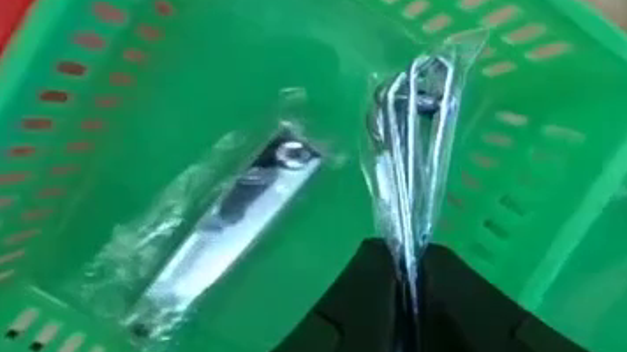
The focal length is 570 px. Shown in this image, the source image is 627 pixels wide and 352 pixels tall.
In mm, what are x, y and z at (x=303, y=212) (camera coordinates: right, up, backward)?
(-3, -11, -171)

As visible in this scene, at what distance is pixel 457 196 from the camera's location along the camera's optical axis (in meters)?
0.163

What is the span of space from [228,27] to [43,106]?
0.057 m

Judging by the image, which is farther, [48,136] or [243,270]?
[243,270]

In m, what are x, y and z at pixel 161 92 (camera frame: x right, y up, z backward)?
(-0.043, 0.024, -0.164)

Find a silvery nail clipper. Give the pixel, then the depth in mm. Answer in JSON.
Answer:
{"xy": [217, 224], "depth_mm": 162}

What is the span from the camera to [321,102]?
0.545 feet

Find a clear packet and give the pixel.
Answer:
(413, 148)

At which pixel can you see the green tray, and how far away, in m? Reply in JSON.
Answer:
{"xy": [103, 110], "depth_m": 0.156}

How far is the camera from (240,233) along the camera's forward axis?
164 millimetres

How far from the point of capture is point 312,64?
164 millimetres

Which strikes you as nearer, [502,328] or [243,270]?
[502,328]

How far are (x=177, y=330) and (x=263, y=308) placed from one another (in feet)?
0.084

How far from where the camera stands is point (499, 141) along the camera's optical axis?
0.513ft

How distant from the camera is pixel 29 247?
163 mm

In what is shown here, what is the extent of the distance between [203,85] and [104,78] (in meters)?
0.029

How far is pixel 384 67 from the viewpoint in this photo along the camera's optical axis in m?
0.165

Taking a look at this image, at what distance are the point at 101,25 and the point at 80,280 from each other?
0.266ft

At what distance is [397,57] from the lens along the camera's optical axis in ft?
0.538

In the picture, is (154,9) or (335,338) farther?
(154,9)
